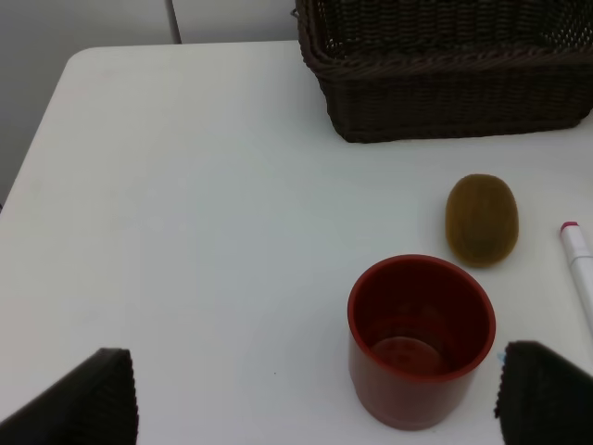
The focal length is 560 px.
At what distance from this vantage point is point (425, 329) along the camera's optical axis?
394 millimetres

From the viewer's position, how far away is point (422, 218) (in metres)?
0.491

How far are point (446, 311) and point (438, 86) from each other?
0.676 feet

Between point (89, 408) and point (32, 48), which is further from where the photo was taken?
point (32, 48)

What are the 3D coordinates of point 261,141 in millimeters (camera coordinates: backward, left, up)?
(-562, 40, 85)

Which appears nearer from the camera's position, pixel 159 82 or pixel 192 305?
pixel 192 305

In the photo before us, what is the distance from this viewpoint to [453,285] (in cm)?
35.5

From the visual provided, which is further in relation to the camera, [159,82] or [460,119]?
[159,82]

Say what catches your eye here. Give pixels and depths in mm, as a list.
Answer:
- kiwi [481, 220]: 439 mm
- cup [422, 338]: 398 mm

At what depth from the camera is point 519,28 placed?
0.623 metres

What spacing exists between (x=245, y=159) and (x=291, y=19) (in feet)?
0.724

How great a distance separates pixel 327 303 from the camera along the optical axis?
1.436 ft

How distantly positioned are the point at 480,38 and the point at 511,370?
23.16 inches

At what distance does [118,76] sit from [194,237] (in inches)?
10.24

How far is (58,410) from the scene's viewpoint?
93mm

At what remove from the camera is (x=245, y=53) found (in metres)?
0.661

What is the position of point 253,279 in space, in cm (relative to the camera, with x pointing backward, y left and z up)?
(-45.4, 3.9, -4.3)

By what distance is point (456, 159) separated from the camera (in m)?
0.536
